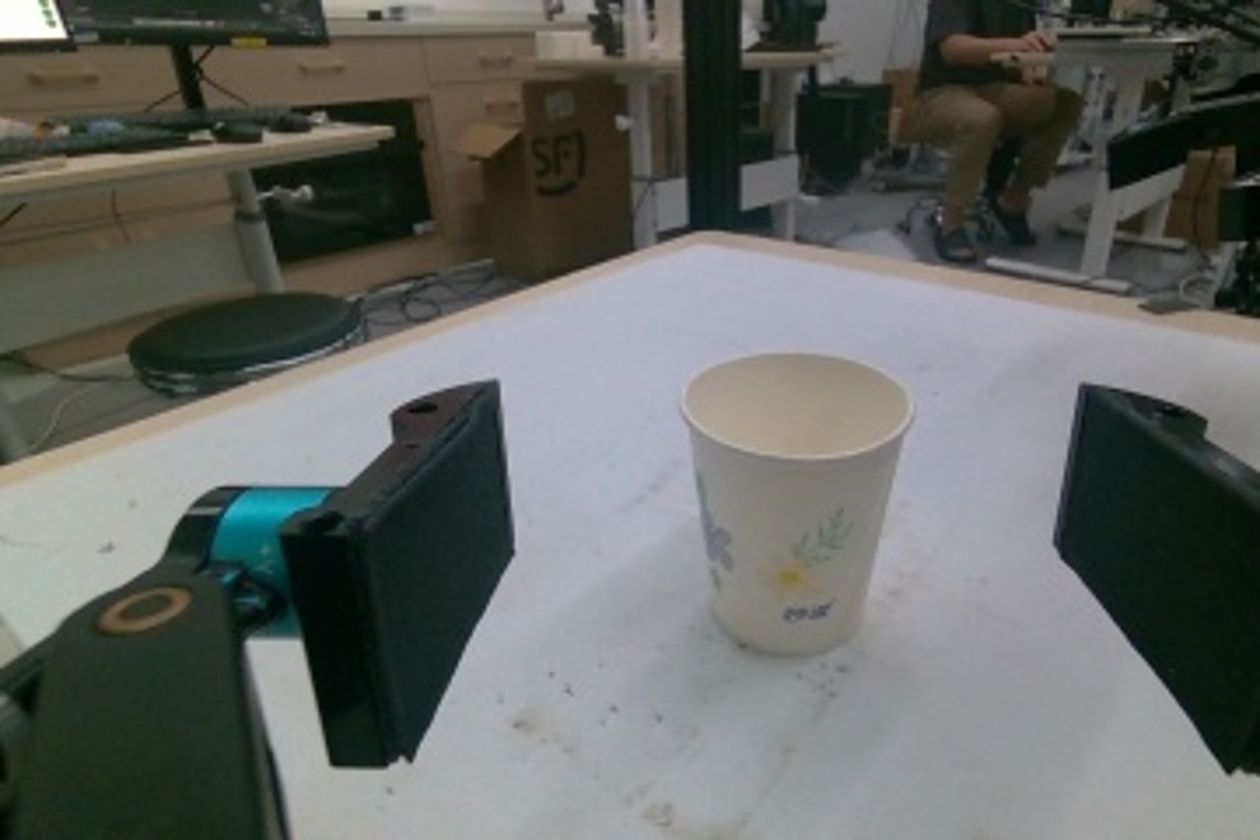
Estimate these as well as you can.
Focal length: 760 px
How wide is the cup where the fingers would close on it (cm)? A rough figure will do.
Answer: 5
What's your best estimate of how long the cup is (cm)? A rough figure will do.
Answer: 10
